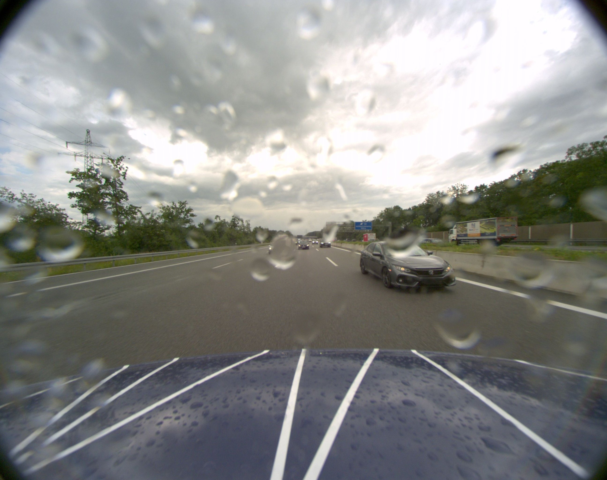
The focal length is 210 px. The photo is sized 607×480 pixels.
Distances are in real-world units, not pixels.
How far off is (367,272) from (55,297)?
1092cm

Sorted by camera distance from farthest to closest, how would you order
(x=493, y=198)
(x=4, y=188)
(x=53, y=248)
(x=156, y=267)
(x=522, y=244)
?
1. (x=493, y=198)
2. (x=522, y=244)
3. (x=4, y=188)
4. (x=53, y=248)
5. (x=156, y=267)

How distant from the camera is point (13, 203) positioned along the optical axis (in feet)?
79.1

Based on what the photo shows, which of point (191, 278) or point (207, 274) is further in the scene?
point (207, 274)

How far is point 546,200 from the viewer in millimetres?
33893

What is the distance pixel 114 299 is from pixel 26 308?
204 cm

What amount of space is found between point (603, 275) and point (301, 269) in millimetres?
9893

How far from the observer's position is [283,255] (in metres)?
22.5

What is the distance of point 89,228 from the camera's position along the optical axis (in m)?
23.1

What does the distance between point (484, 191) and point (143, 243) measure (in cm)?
7907

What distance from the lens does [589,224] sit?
2564 centimetres

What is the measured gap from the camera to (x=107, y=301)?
20.6 ft

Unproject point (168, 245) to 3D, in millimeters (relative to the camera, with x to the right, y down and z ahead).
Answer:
(-18034, 364, 28261)

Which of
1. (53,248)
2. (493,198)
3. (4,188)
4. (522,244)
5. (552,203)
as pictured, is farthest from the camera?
(493,198)

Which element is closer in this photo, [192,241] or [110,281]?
[110,281]

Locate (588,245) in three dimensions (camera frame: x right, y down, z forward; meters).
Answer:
(32.52, 0.35, 24.42)

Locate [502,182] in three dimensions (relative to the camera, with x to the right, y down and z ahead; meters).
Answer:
(49.36, -14.87, 53.11)

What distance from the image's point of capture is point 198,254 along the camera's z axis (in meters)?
29.0

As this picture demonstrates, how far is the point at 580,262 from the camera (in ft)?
20.6

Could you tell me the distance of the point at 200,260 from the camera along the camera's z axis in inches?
755

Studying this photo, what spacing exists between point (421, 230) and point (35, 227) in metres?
87.2

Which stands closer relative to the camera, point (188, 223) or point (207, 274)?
point (207, 274)

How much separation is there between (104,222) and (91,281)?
18.9 meters
